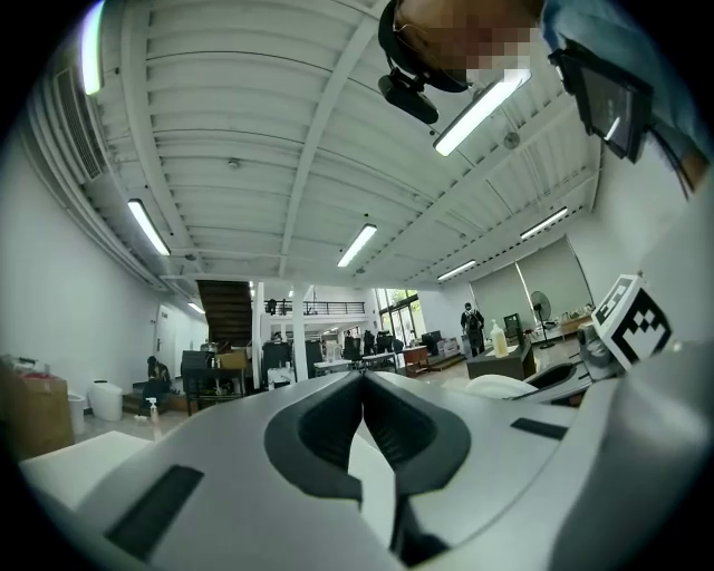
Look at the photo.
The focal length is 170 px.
What is the distance between the camera and the surface at column 345, row 171? Approx. 1.67 metres
How far does the surface at column 334, row 312 lie from the point of view of this shot? Approx. 5.65 metres
Depth comparison between the surface at column 344, row 201 and the surface at column 306, row 281: which is farther? The surface at column 306, row 281
Let me know the depth of the surface at column 338, row 157. Approx. 1.50 metres
Depth estimate for the surface at column 252, row 241, please. Approx. 2.51 metres
Give the 3D distance separating the surface at column 334, row 312 and the surface at column 306, row 281. Approx. 2.18 metres
